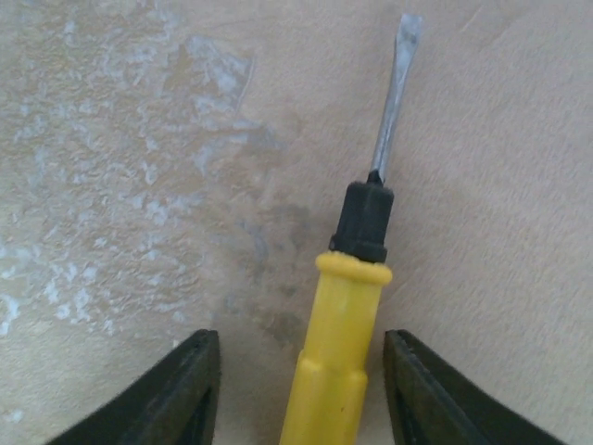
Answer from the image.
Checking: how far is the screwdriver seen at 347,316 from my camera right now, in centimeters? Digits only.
8.4
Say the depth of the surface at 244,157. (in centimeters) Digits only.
10.4
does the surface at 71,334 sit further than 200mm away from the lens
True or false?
false
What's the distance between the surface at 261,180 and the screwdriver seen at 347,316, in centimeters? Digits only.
4.5
